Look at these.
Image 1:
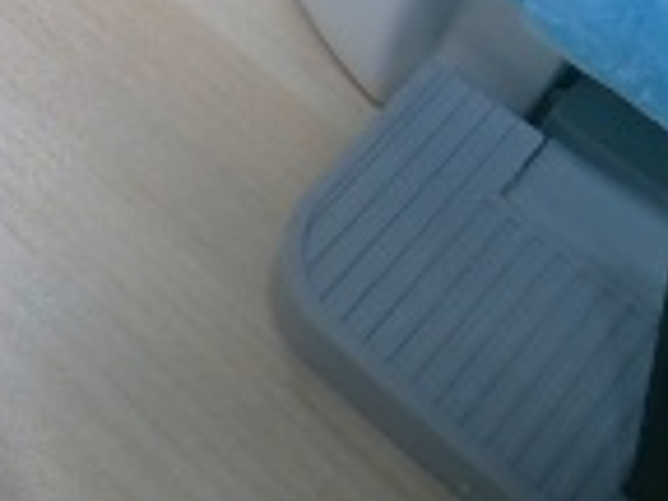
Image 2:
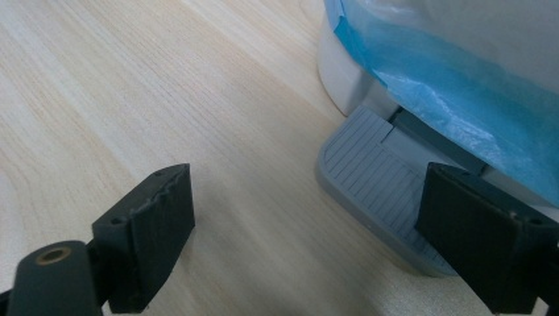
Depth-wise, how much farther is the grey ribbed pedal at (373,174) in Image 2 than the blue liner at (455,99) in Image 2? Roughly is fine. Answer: 22 mm.
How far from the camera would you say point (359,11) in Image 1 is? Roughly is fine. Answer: 132 mm.
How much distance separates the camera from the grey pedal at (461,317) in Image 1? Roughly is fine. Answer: 116 mm.
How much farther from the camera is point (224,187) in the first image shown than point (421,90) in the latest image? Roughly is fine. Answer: 37 mm.
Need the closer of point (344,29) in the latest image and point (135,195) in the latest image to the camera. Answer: Point (135,195) in the latest image.
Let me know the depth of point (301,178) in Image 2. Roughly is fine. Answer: 121 mm.
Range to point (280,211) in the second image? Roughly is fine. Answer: 112 mm.
